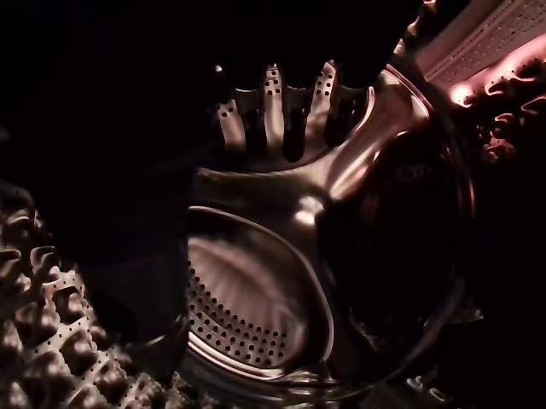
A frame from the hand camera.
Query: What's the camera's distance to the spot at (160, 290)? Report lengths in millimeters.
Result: That's 88 millimeters.
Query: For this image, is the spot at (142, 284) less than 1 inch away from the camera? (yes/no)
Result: No
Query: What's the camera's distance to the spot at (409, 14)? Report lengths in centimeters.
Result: It's about 7.1 centimeters away.
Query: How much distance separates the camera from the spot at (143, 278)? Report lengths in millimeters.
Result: Close to 85 millimeters.
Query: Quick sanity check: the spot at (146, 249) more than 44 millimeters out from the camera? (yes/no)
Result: Yes
